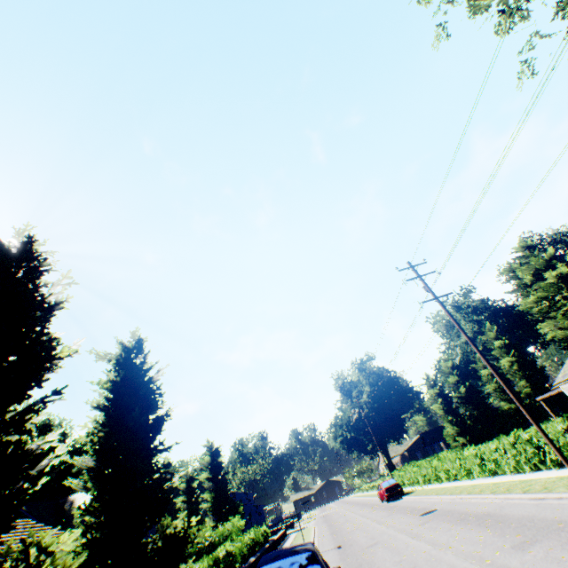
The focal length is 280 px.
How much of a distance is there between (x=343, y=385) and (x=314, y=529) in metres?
37.1

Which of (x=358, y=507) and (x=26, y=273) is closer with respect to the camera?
(x=26, y=273)

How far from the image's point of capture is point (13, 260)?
7777 millimetres

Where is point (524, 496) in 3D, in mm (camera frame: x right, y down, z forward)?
(9252, 8192, 10945)

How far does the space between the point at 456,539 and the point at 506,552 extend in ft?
9.84

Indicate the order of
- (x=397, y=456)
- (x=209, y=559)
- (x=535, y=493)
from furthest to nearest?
1. (x=397, y=456)
2. (x=209, y=559)
3. (x=535, y=493)

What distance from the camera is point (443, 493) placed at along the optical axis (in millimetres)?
19094

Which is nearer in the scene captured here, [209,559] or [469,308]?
[209,559]

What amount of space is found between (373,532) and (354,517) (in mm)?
12493

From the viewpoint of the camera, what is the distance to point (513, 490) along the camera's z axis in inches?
482

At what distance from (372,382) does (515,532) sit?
55.1m

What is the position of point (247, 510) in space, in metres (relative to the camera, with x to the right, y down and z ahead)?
(-8.15, 50.15, 62.81)

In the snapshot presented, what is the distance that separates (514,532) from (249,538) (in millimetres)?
18117

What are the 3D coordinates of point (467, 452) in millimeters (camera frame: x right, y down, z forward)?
(12836, 11779, 19891)

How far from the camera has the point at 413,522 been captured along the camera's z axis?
14.4 m

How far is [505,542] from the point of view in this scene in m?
7.52

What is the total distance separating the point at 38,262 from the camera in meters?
7.36

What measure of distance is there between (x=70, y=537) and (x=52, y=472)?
1.34m

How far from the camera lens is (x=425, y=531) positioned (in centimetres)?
1178

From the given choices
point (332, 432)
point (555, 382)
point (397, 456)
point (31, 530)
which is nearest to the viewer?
point (31, 530)

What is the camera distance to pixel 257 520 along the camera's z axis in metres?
62.2

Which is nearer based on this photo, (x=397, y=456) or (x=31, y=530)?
(x=31, y=530)

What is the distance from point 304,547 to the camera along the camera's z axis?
6.64 metres
